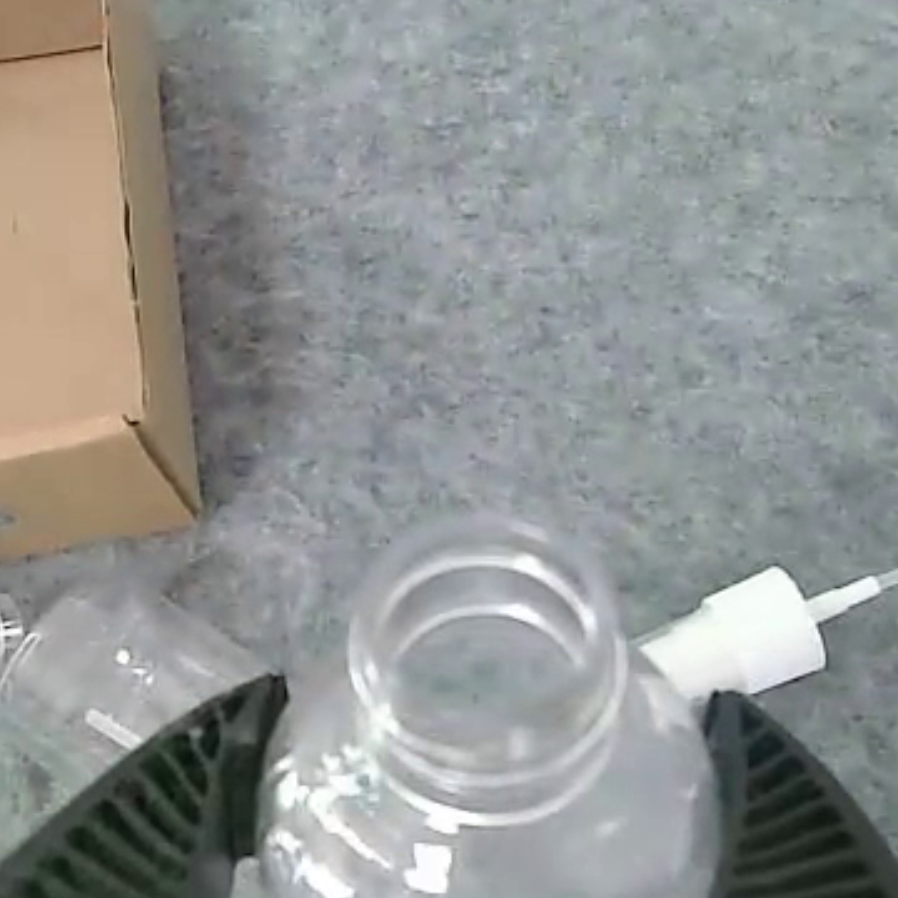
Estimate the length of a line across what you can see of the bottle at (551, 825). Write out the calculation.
Actual size ≈ 4.5 cm
Endpoints: (263, 825), (714, 825)
Size in the image = 714 - 263 = 451 px
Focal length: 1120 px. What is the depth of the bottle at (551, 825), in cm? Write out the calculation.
Distance = focal length × actual size / size in the image = 1120 × 4.5 / 451 = 11.2 cm
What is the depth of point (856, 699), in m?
0.258
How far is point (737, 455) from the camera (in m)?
0.284
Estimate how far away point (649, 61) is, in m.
0.338
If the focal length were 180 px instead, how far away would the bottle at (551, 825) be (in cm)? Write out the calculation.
Distance = focal length × actual size / size in the image = 180 × 4.5 / 451 = 1.8 cm
